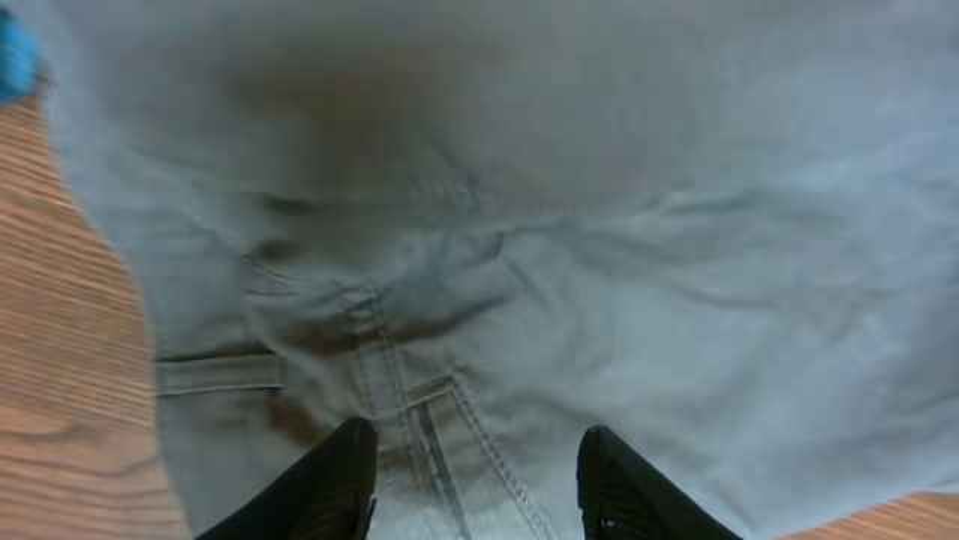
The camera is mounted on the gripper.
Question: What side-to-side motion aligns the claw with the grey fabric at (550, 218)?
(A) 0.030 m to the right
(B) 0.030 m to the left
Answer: A

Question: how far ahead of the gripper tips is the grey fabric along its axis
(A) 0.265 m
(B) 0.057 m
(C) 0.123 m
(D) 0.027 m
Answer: C

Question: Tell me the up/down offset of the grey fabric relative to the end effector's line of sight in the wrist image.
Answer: 0.002 m up

